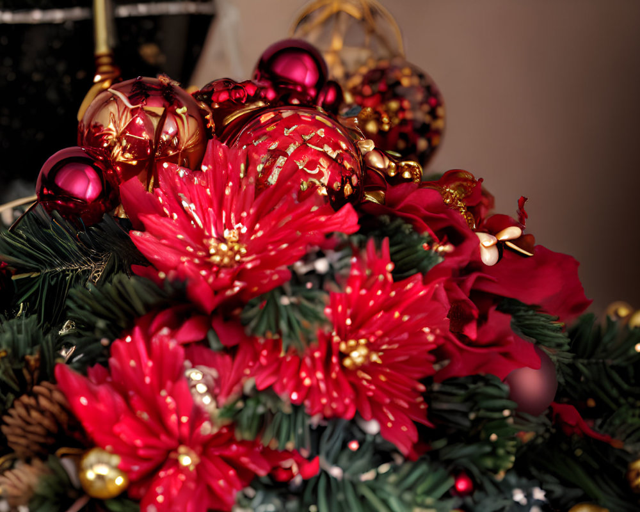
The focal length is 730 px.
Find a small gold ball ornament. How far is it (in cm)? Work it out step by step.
Pixel: (102, 474)
Edges: (87, 452), (116, 495)
Span in pixels = √((116 - 87)² + (495 - 452)²) = 52 px
Real span ≈ 2.7 cm
Depth = focal length × real span / span in pixels = 730 × 2.7 / 52 = 37.9 cm
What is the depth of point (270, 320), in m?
0.400
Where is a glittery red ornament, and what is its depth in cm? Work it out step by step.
Pixel: (303, 152)
Edges: (244, 127), (361, 177)
Span in pixels = √((361 - 244)² + (177 - 127)²) = 127 px
Real span ≈ 8.5 cm
Depth = focal length × real span / span in pixels = 730 × 8.5 / 127 = 48.9 cm
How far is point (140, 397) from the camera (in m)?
0.385
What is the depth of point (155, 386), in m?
0.386
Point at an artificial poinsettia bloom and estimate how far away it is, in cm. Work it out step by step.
Pixel: (228, 225)
Edges: (132, 219), (354, 231)
Span in pixels = √((354 - 132)² + (231 - 219)²) = 222 px
Real span ≈ 13.1 cm
Depth = focal length × real span / span in pixels = 730 × 13.1 / 222 = 43.1 cm
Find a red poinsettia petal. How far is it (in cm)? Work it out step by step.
Pixel: (539, 282)
Edges: (486, 268), (589, 300)
Span in pixels = √((589 - 486)² + (300 - 268)²) = 108 px
Real span ≈ 7.7 cm
Depth = focal length × real span / span in pixels = 730 × 7.7 / 108 = 52.0 cm
